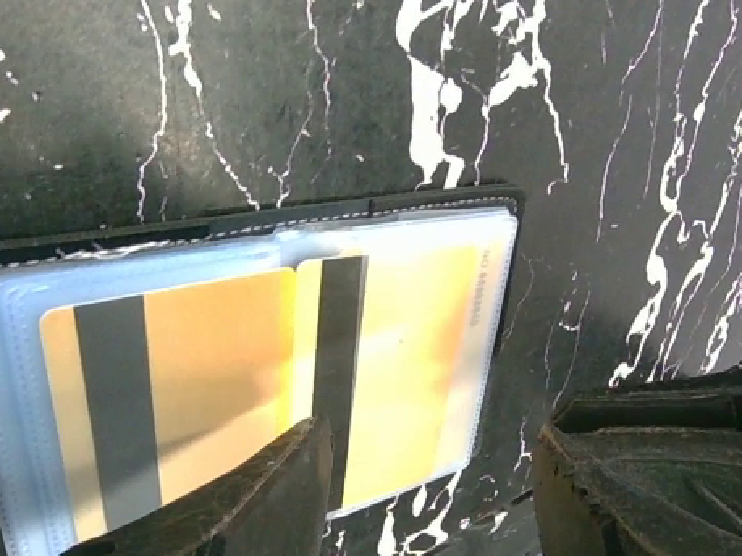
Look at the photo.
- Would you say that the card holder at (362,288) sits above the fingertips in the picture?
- yes
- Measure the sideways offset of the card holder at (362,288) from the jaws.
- 1.7 cm to the left
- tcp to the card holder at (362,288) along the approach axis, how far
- approximately 3.5 cm
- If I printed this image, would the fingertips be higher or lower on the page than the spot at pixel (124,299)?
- lower
